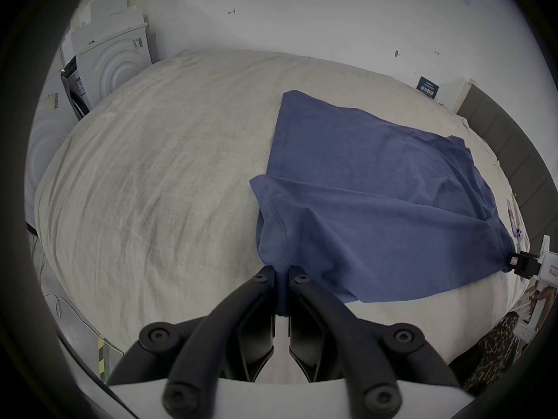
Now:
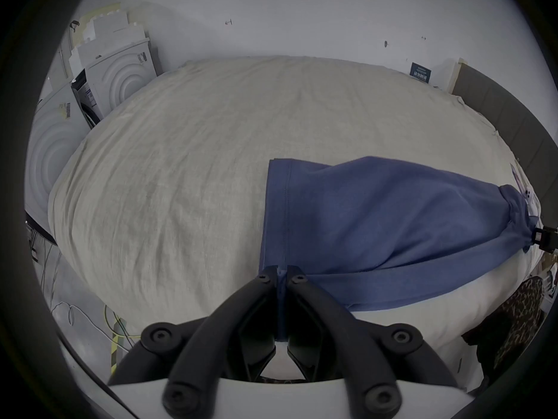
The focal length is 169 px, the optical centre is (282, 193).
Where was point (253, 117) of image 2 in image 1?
[235, 148]
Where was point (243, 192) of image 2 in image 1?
[214, 261]
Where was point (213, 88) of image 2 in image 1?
[199, 94]
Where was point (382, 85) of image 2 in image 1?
[389, 104]
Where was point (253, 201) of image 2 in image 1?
[224, 275]
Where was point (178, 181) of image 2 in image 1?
[150, 232]
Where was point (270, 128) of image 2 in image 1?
[252, 169]
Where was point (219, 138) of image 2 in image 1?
[194, 177]
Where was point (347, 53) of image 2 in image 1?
[354, 58]
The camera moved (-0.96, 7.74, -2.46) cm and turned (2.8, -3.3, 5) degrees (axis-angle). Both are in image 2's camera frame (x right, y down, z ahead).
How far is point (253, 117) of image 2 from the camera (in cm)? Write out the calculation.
In image 1: (235, 148)
Lens distortion: too large to triangulate
Depth by eye ≈ 25.5 cm
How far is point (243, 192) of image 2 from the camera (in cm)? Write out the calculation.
In image 1: (214, 261)
Lens distortion: too large to triangulate
Depth by eye ≈ 16.7 cm
